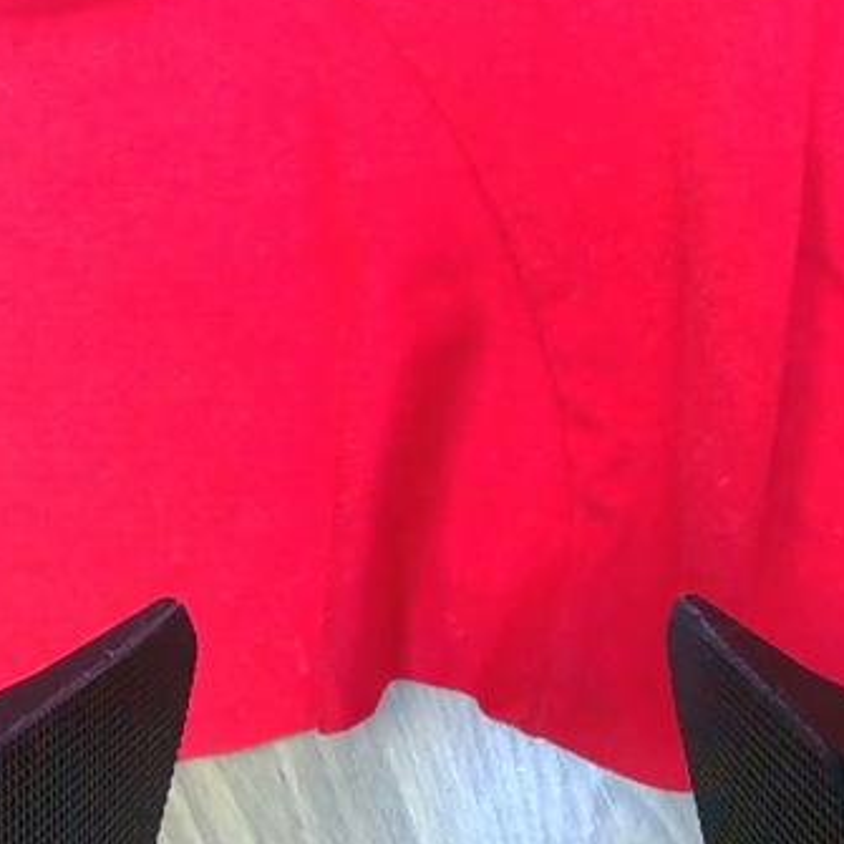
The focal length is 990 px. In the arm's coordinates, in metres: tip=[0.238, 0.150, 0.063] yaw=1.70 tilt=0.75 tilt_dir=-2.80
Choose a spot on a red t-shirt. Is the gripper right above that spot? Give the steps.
Red t-shirt: at (432, 278)
Spot straight below the gripper: (480, 556)
Error right in the image ≈ -0.009 m
Error up in the image ≈ 0.055 m
Image right, in the arm's axes = (cos(yaw), sin(yaw)) = (cos(1.70), sin(1.70)) = (-0.129, 0.992)
Image up, in the arm's axes = (-sin(yaw), cos(yaw)) = (-0.992, -0.129)
Move = error right · image right + error up · image up = -0.009 · (-0.129, 0.992) + 0.055 · (-0.992, -0.129) = (-0.053, -0.016) m
Target = tip + move = (0.238, 0.150) + (-0.053, -0.016) = (0.185, 0.134) m
Length of the move = √((-0.053)² + (-0.016)²) = 0.055 m
Lined up (within 0.02 m)? 0.055 ≥ 0.02, so no
